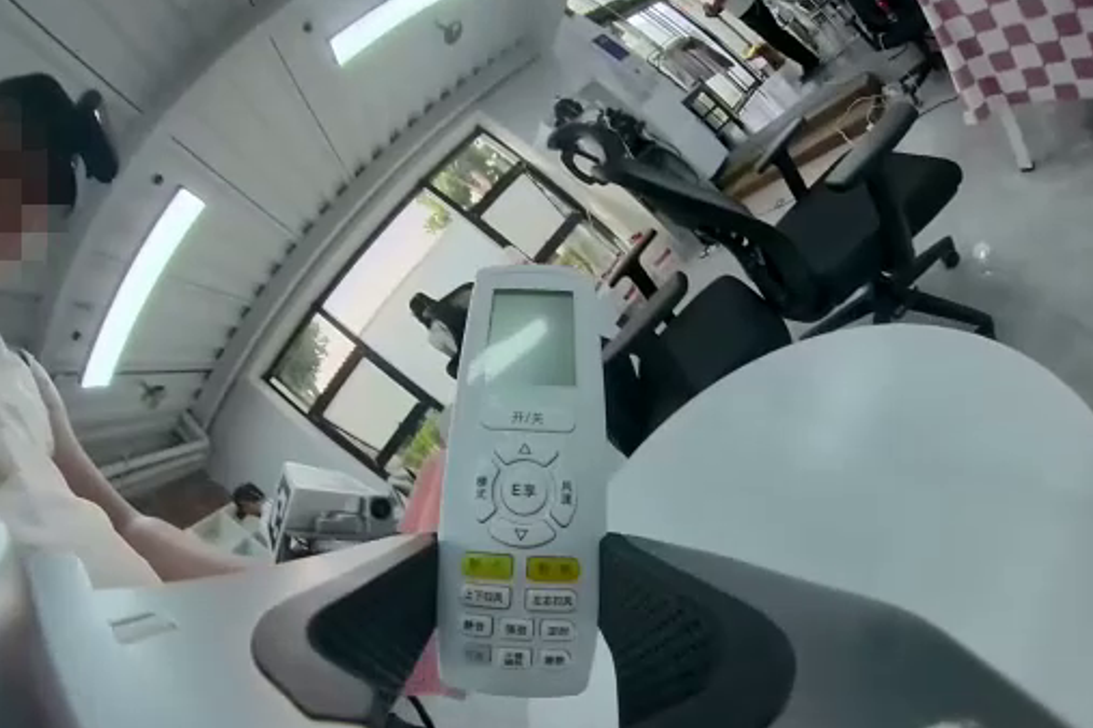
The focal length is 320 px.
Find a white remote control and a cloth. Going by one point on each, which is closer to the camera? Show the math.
White remote control: pixel (522, 481), depth ≈ 9.1 cm
Cloth: pixel (419, 511), depth ≈ 15.5 cm
Depths: 9.1 < 15.5
Answer: white remote control
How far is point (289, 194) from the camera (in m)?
2.092
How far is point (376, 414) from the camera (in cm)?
312.2
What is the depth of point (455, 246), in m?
3.244
